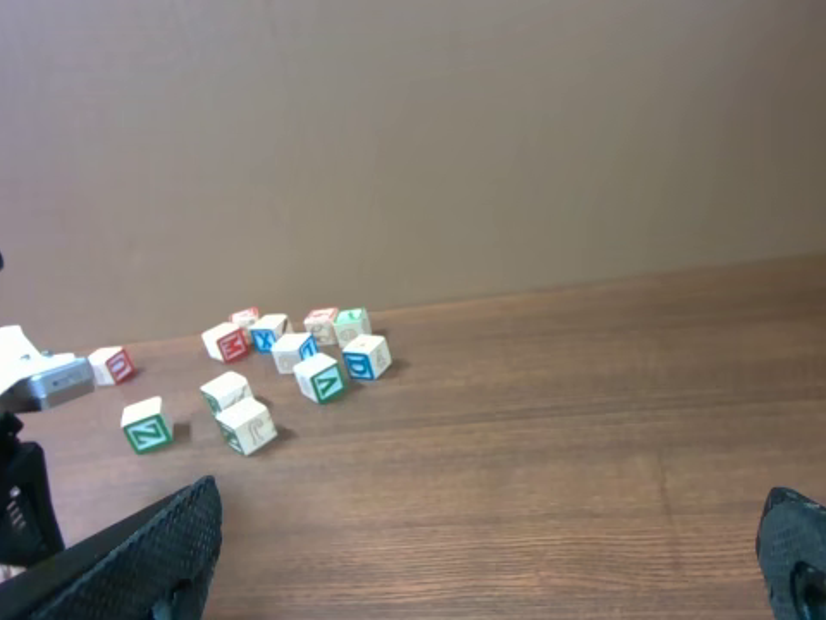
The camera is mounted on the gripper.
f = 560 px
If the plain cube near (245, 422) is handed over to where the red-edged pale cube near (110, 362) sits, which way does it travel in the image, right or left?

left

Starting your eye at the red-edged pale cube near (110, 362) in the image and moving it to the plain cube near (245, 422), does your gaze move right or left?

right

